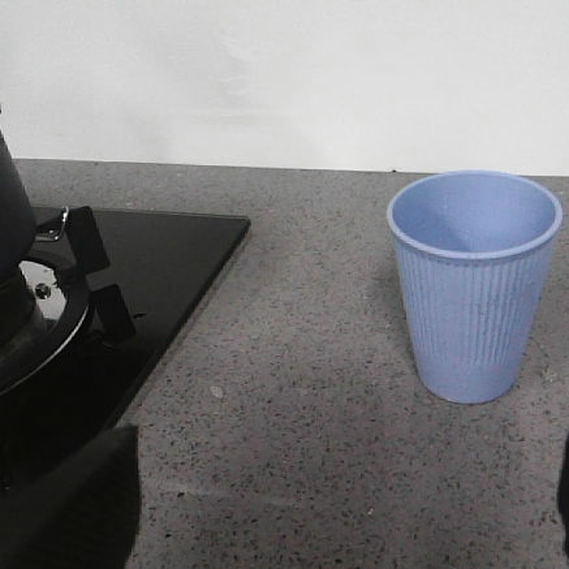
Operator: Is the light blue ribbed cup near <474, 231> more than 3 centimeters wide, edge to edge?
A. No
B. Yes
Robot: B.
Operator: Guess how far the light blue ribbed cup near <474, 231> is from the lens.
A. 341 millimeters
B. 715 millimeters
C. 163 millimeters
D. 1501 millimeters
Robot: A.
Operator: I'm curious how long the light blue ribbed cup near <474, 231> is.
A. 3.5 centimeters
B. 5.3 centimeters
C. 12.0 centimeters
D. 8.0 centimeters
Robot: C.
